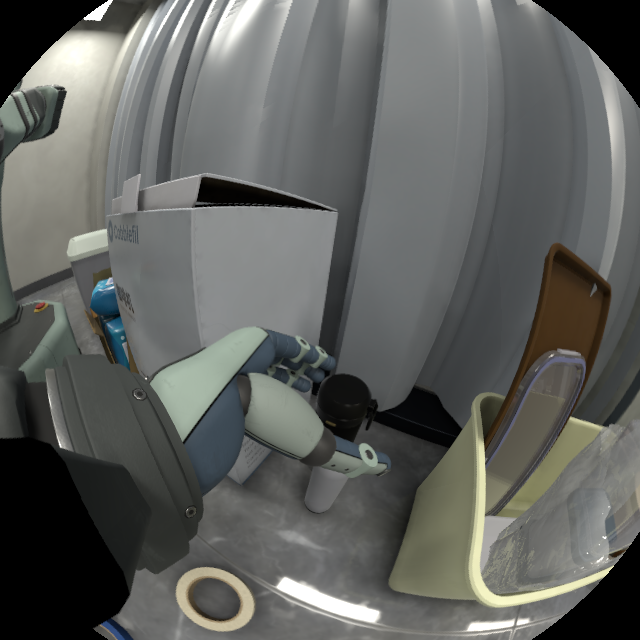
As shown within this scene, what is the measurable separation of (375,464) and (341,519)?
1.093 ft

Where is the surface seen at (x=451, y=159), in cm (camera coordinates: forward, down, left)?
(23.0, -22.3, -18.2)

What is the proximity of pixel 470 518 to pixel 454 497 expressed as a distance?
6.2 centimetres

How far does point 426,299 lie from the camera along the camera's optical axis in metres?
0.334

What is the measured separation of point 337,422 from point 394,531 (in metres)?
0.256

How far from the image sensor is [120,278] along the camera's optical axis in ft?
0.818

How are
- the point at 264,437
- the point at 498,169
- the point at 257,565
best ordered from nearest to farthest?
the point at 264,437, the point at 257,565, the point at 498,169

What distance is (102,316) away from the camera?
0.393m

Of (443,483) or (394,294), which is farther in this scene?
(394,294)

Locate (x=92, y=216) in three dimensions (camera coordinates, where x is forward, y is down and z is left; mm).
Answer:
(947, -735, 1617)

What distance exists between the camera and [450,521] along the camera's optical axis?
0.152 meters

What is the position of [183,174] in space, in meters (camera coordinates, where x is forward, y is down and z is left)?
(0.428, -0.365, 0.342)

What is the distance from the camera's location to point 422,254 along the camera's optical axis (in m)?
0.306

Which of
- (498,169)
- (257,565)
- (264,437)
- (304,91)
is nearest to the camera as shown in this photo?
(264,437)

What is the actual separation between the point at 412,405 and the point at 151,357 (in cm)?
54.1

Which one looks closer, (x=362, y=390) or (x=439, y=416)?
(x=362, y=390)

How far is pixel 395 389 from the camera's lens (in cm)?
42.9

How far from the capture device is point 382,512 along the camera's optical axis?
302 millimetres

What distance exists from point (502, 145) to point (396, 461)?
68.5 centimetres

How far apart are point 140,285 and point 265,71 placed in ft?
1.700

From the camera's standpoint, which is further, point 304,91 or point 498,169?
point 304,91

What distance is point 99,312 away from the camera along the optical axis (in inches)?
14.18

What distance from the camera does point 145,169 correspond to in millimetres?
555
